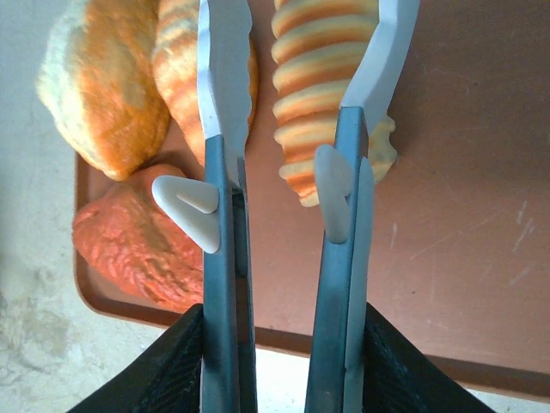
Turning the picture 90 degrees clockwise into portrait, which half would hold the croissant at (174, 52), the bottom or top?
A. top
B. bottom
A
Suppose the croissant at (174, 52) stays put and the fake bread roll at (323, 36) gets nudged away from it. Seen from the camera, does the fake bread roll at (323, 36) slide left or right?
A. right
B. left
A
